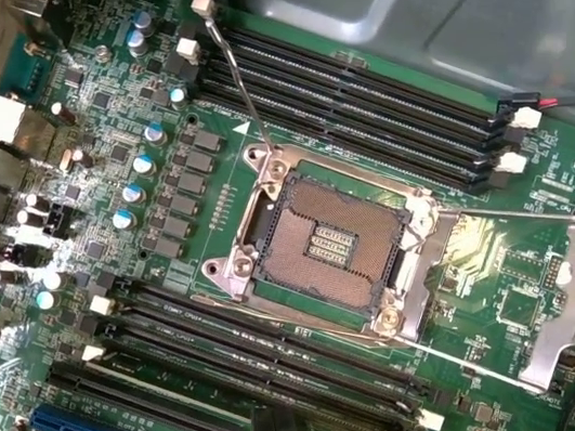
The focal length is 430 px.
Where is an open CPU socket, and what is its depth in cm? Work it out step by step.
Location: (328, 243)
Opposite edges: (242, 218), (425, 278)
Size in the image = √((425 - 242)² + (278 - 218)²) = 193 px
Real size ≈ 8.5 cm
Distance = focal length · real size / size in the image = 430 · 8.5 / 193 = 18.9 cm
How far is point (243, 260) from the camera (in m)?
0.189
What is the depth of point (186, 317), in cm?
19.6
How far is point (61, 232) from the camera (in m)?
0.193
